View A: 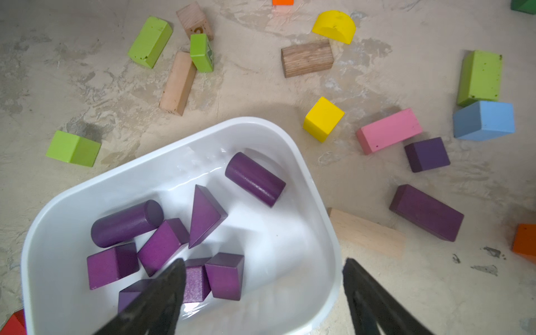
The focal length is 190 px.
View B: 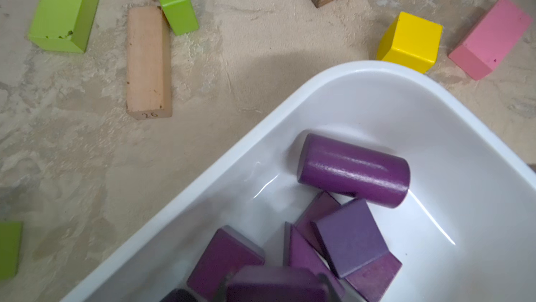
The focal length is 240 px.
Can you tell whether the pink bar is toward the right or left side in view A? right
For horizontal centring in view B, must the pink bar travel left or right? left
